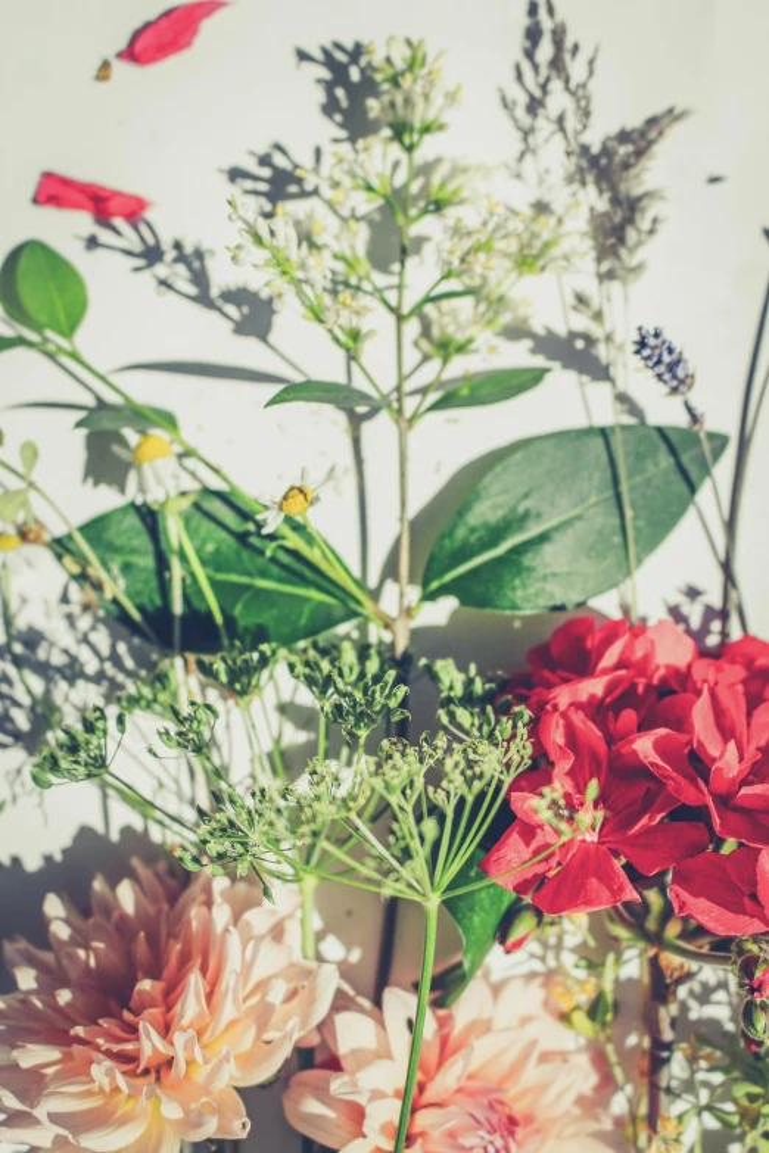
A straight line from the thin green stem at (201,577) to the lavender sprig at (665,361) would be 4.4 inches long.
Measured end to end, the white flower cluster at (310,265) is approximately 1.5 inches.
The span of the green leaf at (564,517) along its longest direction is 3.0 inches.
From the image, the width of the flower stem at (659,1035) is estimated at 0.2 inches.
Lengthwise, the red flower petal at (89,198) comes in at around 1.0 inches.
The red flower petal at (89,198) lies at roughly 9.2 inches from the camera.
